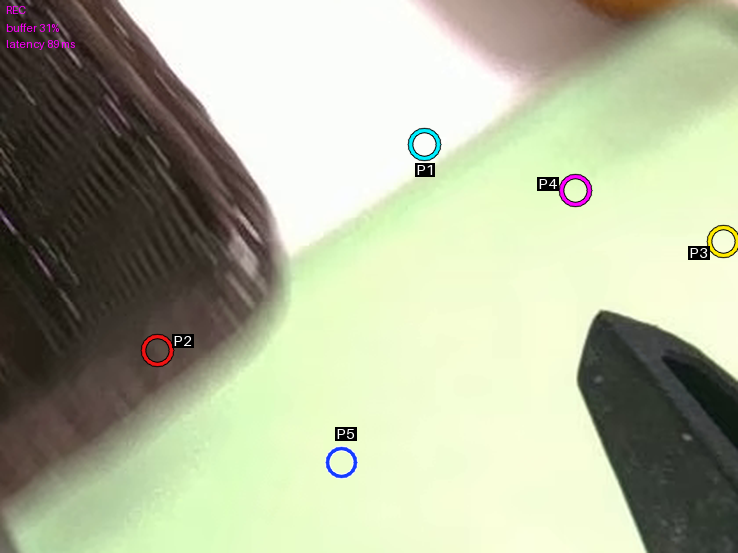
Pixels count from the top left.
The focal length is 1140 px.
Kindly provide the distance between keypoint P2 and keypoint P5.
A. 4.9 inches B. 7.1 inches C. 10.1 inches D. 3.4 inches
A. 4.9 inches
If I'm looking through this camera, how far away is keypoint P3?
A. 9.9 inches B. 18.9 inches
B. 18.9 inches
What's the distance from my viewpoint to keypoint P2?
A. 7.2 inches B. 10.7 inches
B. 10.7 inches
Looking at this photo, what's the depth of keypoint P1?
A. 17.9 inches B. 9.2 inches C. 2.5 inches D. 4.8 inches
A. 17.9 inches
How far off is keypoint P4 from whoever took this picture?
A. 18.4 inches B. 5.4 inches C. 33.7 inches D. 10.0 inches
A. 18.4 inches
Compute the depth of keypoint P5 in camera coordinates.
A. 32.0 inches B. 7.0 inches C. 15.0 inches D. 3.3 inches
C. 15.0 inches
